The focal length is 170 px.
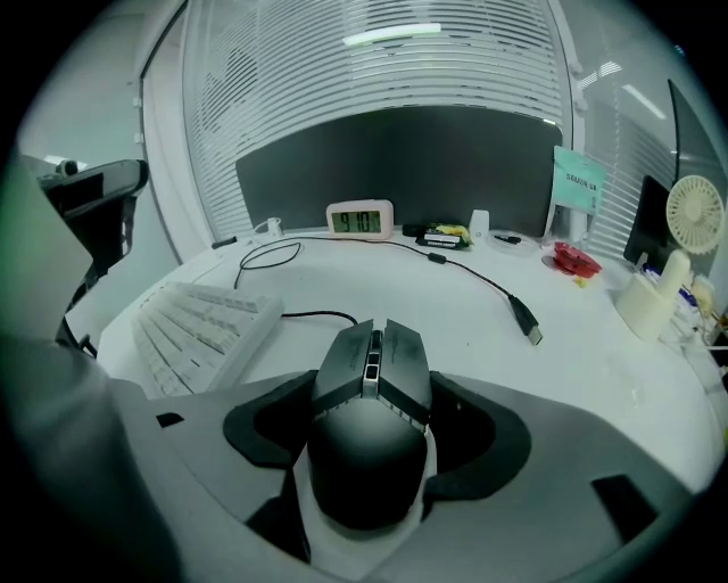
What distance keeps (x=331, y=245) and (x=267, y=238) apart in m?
0.267

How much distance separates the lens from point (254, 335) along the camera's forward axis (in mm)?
122

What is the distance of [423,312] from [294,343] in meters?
0.130

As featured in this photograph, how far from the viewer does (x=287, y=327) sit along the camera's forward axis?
16.7 cm

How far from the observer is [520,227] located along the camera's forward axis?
0.897 feet

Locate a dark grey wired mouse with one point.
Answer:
(370, 399)

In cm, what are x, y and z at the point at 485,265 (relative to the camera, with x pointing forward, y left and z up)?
(22.7, -17.3, 3.7)

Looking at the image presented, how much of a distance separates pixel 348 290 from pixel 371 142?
296 mm

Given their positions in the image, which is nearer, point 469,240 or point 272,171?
point 469,240

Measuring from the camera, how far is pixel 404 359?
9.9 cm

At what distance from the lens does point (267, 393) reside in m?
0.067

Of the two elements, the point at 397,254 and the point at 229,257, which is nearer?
the point at 397,254

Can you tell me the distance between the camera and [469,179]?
0.262 meters

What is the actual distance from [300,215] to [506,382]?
501 mm

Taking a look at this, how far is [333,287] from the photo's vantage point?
220mm

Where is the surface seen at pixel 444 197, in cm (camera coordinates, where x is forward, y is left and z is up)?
(29.8, -14.7, 18.4)

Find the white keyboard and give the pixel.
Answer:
[195, 329]

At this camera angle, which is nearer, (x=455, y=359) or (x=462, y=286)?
(x=455, y=359)

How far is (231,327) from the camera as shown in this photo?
0.389 ft
